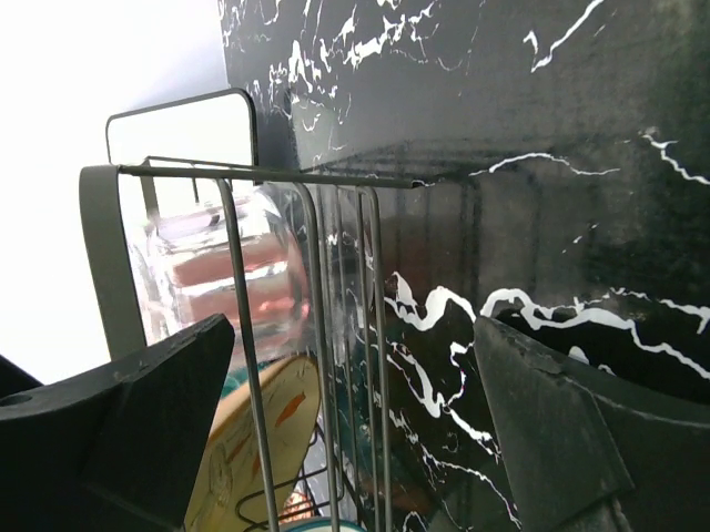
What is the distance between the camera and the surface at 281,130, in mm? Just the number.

372

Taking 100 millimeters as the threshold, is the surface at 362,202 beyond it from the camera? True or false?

True.

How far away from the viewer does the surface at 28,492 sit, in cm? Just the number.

6.1

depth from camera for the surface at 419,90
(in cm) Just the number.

16.7

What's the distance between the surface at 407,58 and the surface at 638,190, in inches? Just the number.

4.3

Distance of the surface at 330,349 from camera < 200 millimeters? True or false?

False.

